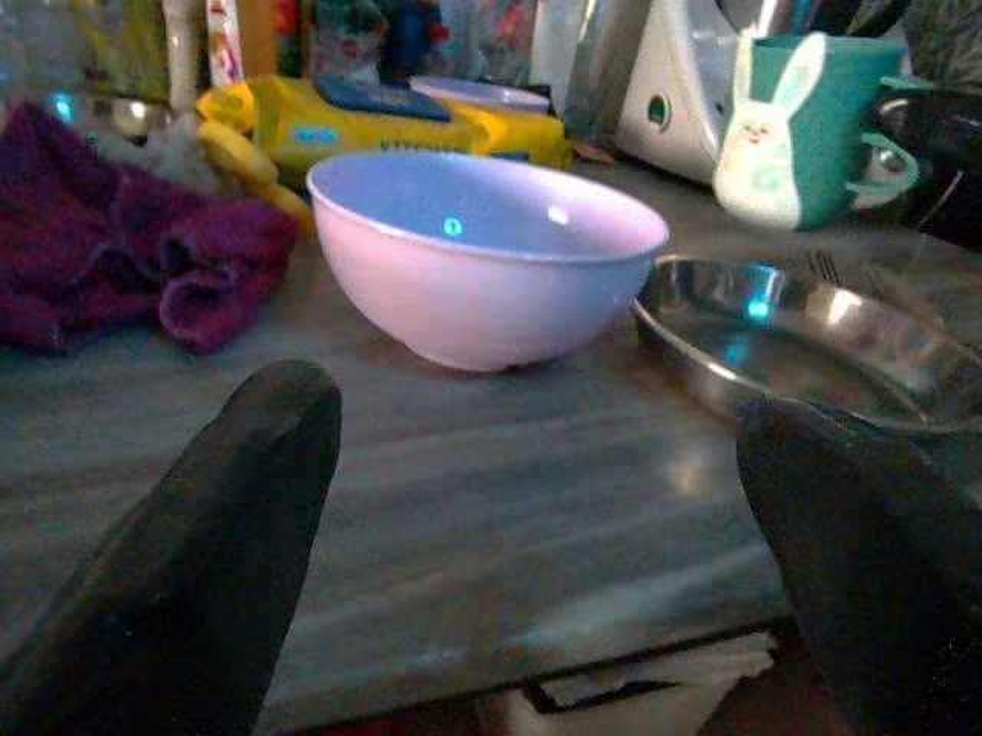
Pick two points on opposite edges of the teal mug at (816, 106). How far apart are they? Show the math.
Real size ≈ 9.2 cm
Opposite edges: (816, 32), (816, 226)
Apparent size = 226 - 32 = 194 px
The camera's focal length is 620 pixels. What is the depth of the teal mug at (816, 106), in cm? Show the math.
Distance = focal length * real size / apparent size = 620 * 9.2 / 194 = 29.4 cm
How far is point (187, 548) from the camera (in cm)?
5.8
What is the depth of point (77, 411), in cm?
18.6
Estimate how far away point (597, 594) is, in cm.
16.0
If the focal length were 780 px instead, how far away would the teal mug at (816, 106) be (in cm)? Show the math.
Distance = focal length * real size / apparent size = 780 * 9.2 / 194 = 37.0 cm
